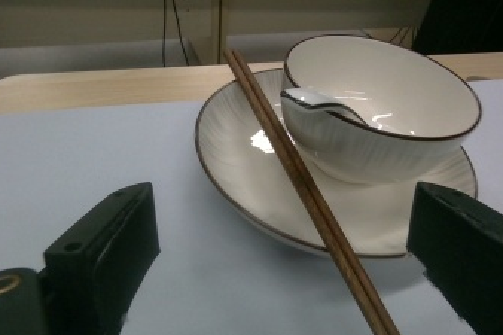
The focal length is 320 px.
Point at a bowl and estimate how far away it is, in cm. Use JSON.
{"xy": [381, 112], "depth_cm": 22.6}
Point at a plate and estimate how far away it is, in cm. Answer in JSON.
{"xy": [371, 207], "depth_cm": 20.6}
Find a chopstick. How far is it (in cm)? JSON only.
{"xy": [380, 320], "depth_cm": 12.5}
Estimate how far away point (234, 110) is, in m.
0.241
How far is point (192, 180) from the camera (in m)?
0.215
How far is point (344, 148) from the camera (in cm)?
16.7
